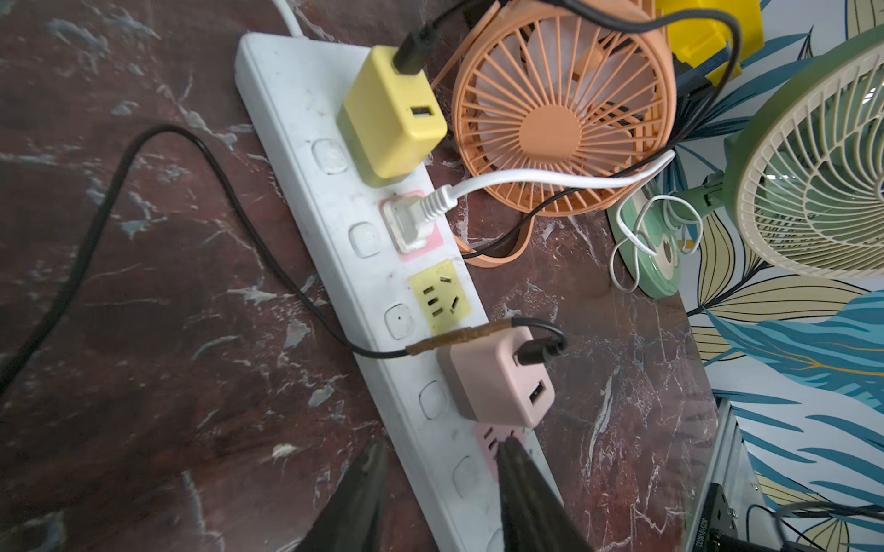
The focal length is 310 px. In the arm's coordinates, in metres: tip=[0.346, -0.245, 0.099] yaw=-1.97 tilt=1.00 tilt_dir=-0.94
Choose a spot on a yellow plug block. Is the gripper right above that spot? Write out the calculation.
Yellow plug block: pixel (391, 121)
Going straight down, the gripper lands at: (338, 427)
Offset right in the image ≈ -0.017 m (measured parallel to the ground, though from here the point appears right of the landing spot)
Offset up in the image ≈ 0.119 m
Image right, in the arm's axes = (cos(yaw), sin(yaw)) = (cos(-1.97), sin(-1.97)) = (-0.389, -0.921)
Image up, in the arm's axes = (-sin(yaw), cos(yaw)) = (0.921, -0.389)
Move = offset right × image right + offset up × image up = -0.017 × (-0.389, -0.921) + 0.119 × (0.921, -0.389) = (0.116, -0.031) m
Goal = tip + move = (0.346, -0.245) + (0.116, -0.031) = (0.462, -0.276) m
Length of the move = √(0.116² + (-0.031)²) = 0.120 m
Lined up (within 0.02 m)? 0.120 ≥ 0.02, so no
